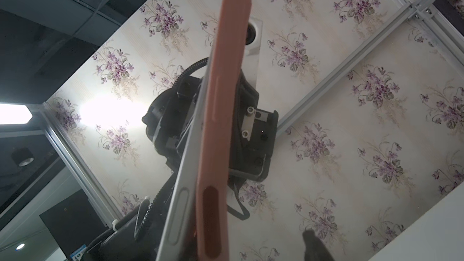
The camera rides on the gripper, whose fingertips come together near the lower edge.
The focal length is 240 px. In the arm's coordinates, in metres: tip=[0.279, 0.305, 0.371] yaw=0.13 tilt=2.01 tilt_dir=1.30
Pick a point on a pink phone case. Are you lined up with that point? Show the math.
Pink phone case: pixel (220, 119)
Spot straight below the gripper: below the image
Gap right in the image ≈ 0.020 m
Gap up in the image ≈ -0.009 m (as if seen from straight overhead; perspective puts the point's pixel above the landing spot)
Image right, in the arm's axes = (cos(yaw), sin(yaw)) = (cos(0.13), sin(0.13)) = (0.992, 0.130)
Image up, in the arm's axes = (-sin(yaw), cos(yaw)) = (-0.130, 0.992)
Move = gap right · image right + gap up · image up = 0.020 · (0.992, 0.130) + (-0.009) · (-0.130, 0.992) = (0.021, -0.006) m
New position = tip + move = (0.279, 0.305) + (0.021, -0.006) = (0.300, 0.299) m
Distance to move = √(0.021² + (-0.006)²) = 0.022 m
Lined up (within 0.02 m)? 0.022 ≥ 0.02, so no
